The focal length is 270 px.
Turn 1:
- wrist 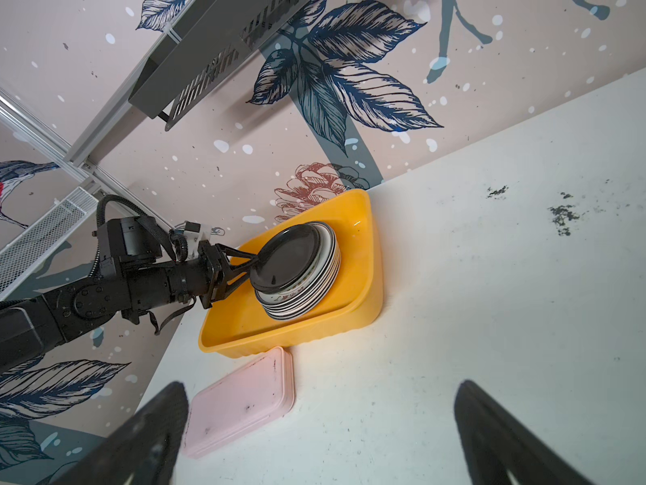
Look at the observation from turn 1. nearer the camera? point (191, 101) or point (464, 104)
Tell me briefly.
Point (191, 101), I think.
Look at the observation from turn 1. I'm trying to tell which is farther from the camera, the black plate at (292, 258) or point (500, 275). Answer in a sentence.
That would be the black plate at (292, 258).
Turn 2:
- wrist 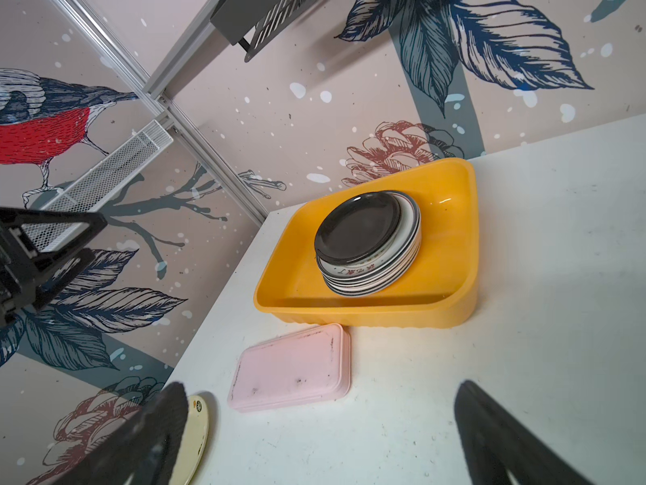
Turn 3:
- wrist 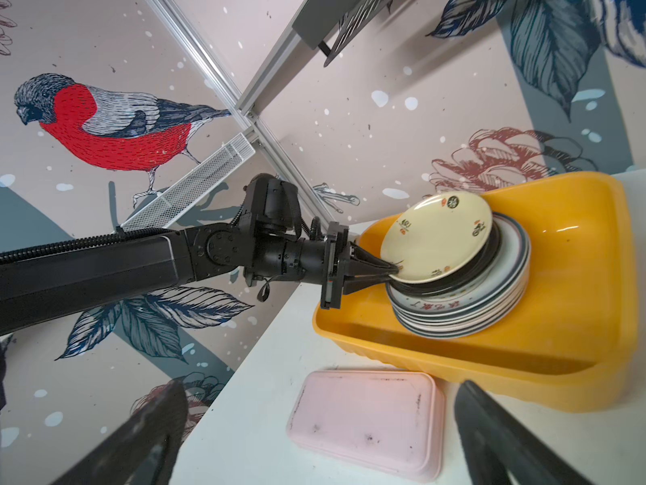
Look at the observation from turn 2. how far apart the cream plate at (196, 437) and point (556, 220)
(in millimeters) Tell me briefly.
Just about 594 mm.
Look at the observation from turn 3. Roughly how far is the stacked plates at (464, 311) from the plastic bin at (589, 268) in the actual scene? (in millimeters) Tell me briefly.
Just about 141 mm.
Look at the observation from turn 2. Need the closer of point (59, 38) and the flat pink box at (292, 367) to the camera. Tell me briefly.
the flat pink box at (292, 367)
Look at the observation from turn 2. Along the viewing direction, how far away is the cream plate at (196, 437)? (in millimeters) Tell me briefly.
Roughly 438 mm.
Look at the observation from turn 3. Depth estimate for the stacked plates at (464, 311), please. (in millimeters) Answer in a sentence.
It's about 293 mm away.
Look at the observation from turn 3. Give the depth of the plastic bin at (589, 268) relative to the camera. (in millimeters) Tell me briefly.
Maybe 293 mm.
